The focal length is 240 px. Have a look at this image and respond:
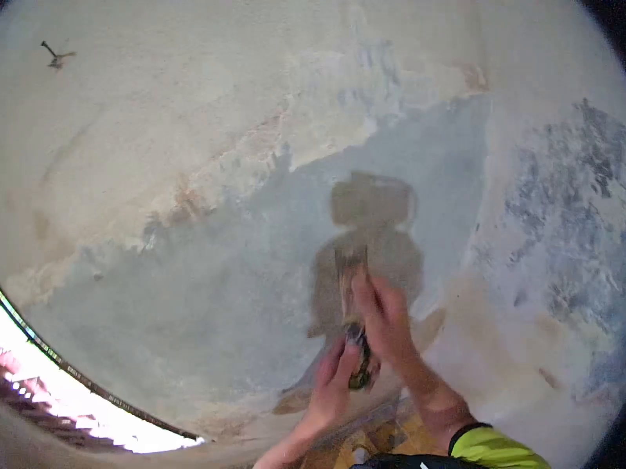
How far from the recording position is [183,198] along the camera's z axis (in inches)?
8.32

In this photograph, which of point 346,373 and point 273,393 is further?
point 273,393

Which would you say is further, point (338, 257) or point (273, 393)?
point (273, 393)

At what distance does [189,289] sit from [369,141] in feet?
0.950

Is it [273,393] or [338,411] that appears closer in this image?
[338,411]

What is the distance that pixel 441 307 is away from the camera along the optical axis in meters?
0.662

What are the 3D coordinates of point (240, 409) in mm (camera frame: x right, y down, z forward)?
(-176, 445, 470)

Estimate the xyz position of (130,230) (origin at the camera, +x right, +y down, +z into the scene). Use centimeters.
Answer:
(-18.9, -0.5, 19.8)

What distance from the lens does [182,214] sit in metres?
0.217

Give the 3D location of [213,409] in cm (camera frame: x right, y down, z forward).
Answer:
(-23.0, 42.1, 42.7)

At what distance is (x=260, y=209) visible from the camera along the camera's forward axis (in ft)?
0.853

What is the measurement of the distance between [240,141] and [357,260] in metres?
0.181

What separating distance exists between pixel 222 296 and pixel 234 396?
12.42 inches

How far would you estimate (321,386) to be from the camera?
0.824 ft

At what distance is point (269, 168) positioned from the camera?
24.3 centimetres

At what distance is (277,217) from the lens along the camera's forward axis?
0.274 m

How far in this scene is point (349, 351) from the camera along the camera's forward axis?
0.265 meters

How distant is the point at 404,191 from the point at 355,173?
0.116m

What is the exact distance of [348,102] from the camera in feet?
0.799

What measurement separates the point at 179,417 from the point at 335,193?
2.082 ft

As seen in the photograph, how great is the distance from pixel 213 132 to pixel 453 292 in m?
0.753
